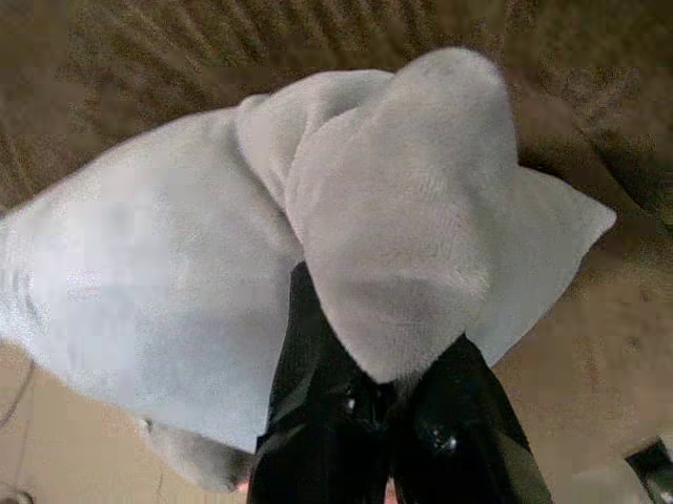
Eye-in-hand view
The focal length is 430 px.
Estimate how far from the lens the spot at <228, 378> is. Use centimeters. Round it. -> Approximately 10 centimeters.
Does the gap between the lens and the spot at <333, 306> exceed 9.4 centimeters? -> No.
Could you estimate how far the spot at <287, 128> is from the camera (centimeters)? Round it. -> 11 centimeters, roughly.
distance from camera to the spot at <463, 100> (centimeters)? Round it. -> 6 centimeters or so.
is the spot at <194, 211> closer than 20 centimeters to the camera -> Yes.
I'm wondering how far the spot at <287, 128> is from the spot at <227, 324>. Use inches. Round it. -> ~2 inches
